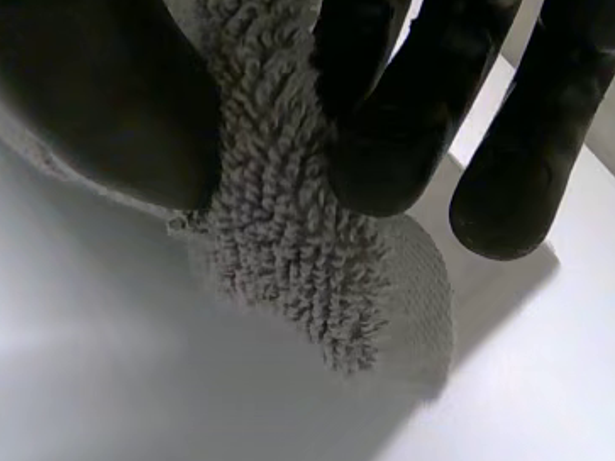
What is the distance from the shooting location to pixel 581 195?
545 mm

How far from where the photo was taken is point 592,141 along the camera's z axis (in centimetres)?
63.3

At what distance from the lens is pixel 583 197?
54.2 centimetres

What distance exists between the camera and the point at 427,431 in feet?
0.879

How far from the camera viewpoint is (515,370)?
0.327 m

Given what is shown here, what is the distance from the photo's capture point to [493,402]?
302 millimetres

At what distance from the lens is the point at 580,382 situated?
13.96 inches
